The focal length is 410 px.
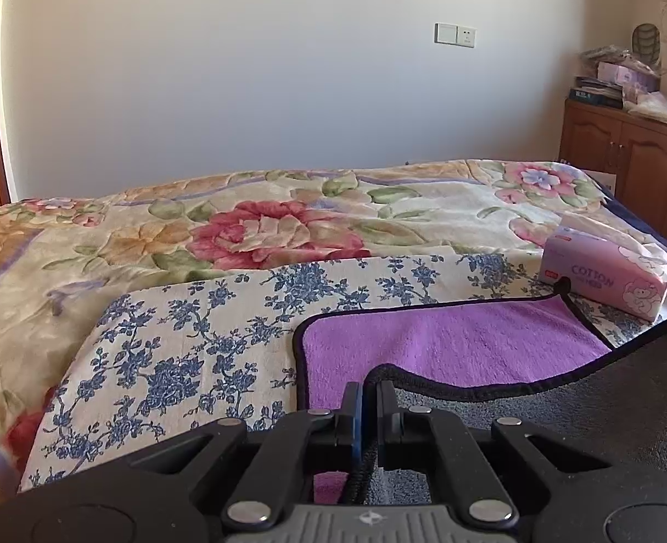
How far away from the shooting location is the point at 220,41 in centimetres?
134.0

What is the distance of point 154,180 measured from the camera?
155.0cm

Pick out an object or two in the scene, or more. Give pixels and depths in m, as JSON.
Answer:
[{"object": "blue-flowered cloth", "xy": [193, 323], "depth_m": 0.383}, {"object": "floral bedspread", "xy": [270, 213], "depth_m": 0.702}, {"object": "towel", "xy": [457, 339], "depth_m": 0.343}]

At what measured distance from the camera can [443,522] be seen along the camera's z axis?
0.177 feet

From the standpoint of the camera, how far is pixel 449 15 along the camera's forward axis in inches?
54.45

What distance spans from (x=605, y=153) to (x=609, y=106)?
0.210 m

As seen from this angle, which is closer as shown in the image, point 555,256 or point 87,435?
point 87,435

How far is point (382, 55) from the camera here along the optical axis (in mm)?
1449

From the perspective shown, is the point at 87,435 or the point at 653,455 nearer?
the point at 653,455

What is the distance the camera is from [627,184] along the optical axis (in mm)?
1279

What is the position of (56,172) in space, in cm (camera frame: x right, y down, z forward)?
(-121.5, -44.5, 144.7)

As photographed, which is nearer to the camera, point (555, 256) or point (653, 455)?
point (653, 455)

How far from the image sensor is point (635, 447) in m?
0.157

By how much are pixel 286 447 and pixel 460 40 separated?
1.761 m

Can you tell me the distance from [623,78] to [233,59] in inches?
62.68

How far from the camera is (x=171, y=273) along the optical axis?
482 millimetres

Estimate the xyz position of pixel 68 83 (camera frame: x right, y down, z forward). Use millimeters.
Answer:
(-1105, -781, 1286)

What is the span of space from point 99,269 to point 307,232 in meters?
0.325
